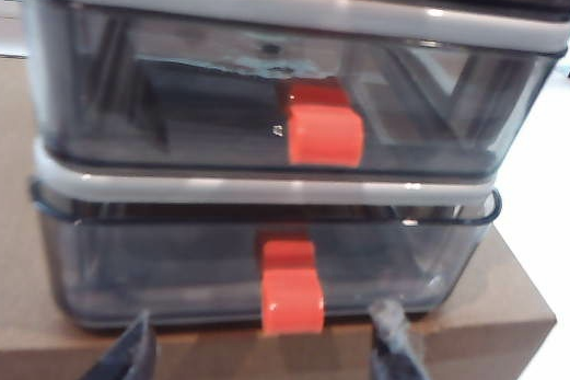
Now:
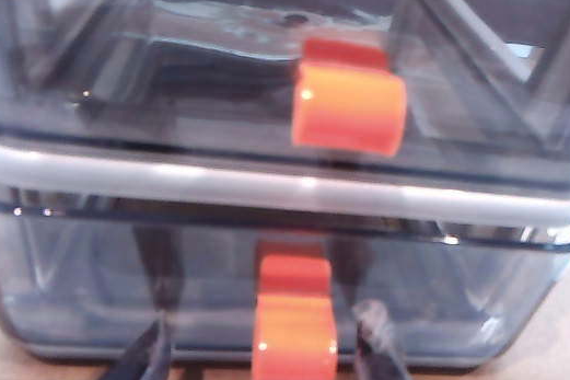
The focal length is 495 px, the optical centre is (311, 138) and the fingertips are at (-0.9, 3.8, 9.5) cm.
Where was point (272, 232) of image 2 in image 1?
[270, 224]
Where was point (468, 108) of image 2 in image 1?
[410, 120]
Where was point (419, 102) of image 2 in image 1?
[372, 116]
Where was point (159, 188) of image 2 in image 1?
[192, 195]
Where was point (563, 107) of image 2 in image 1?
[476, 120]
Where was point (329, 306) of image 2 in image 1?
[315, 275]
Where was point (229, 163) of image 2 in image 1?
[240, 176]
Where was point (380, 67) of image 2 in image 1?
[344, 104]
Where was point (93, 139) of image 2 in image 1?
[141, 163]
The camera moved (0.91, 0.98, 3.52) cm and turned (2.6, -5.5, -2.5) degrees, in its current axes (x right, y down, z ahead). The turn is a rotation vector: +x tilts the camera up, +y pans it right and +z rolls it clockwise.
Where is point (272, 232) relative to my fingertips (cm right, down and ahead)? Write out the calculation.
Same point in image 1: (270, 224)
Lens distortion: small
Corrected for the turn = (270, 224) rotated by (-2.6, 5.5, 2.5) degrees = (313, 246)
Disparity in x = 313 - 272 = 41 px
Pixels from centre = 313 - 311 = 2 px
Depth = (focal length · move right - pixels from centre · move ahead) / disparity = (495 · 0.91 - 2 · 3.52) / 41 = (450.45 - 7.04) / 41 = 443.41 / 41 = 10.8 cm
Right of the camera = (x - centre x) · depth / focal length = (272 - 311) · 10.8 / 495 = -0.9 cm
Down from the camera = (y - centre y) · depth / focal length = (232 - 138) · 10.8 / 495 = 2.1 cm
Offset = (right, down, depth) - fingertips = (-0.9, 2.1, 10.8) - (-0.9, 3.8, 9.5) = (0.0, -1.7, 1.3) cm
Would closing now pinch that exact spot? no
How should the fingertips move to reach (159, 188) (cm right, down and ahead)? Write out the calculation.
Same point in image 1: (192, 195)
Lens distortion: small
Corrected for the turn = (192, 195) rotated by (-2.6, 5.5, 2.5) degrees = (238, 212)
Disparity in x = 238 - 159 = 79 px
Pixels from centre = 238 - 311 = -73 px
Depth = (focal length · move right - pixels from centre · move ahead) / disparity = (495 · 0.91 - (-73) · 3.52) / 79 = (450.45 - (-256.96)) / 79 = 707.41 / 79 = 9.0 cm
Right of the camera = (x - centre x) · depth / focal length = (159 - 311) · 9.0 / 495 = -2.8 cm
Down from the camera = (y - centre y) · depth / focal length = (188 - 138) · 9.0 / 495 = 0.9 cm
Offset = (right, down, depth) - fingertips = (-2.8, 0.9, 9.0) - (-0.9, 3.8, 9.5) = (-1.9, -2.9, -0.5) cm
Would closing now pinch that exact spot? no
